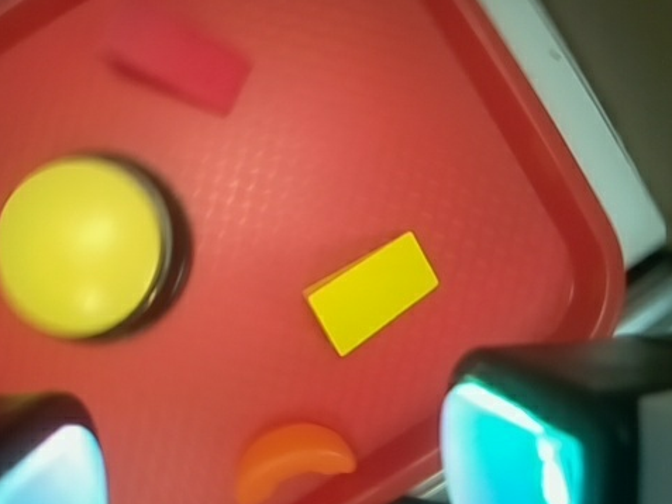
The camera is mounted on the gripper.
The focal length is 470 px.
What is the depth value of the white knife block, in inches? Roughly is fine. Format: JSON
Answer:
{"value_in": null}
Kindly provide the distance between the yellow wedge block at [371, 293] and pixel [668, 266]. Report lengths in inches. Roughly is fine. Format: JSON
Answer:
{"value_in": 7}
